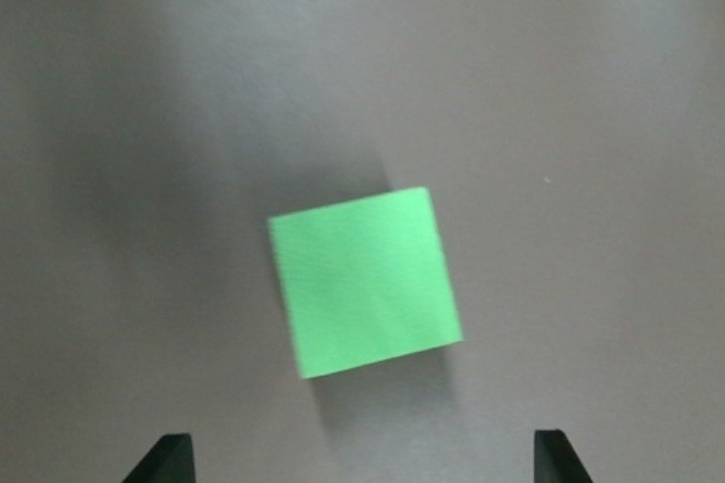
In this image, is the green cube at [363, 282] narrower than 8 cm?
Yes.
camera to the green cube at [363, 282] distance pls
21.4 cm.
